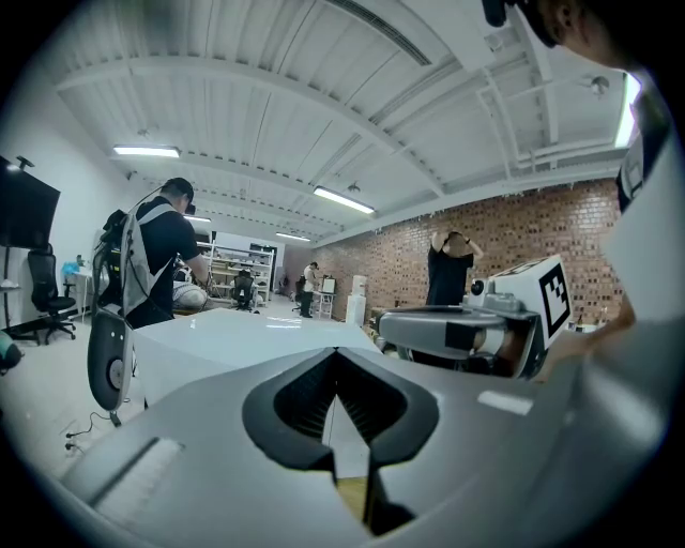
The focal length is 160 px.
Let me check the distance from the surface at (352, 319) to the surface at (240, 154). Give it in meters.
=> 3.92
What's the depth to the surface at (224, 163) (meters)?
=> 2.15
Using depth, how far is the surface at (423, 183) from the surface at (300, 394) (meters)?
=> 3.37
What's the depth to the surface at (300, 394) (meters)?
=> 0.08
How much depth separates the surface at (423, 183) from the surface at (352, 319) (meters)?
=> 1.07
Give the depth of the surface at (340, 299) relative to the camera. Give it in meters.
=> 4.80
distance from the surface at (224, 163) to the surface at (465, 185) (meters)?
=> 4.19
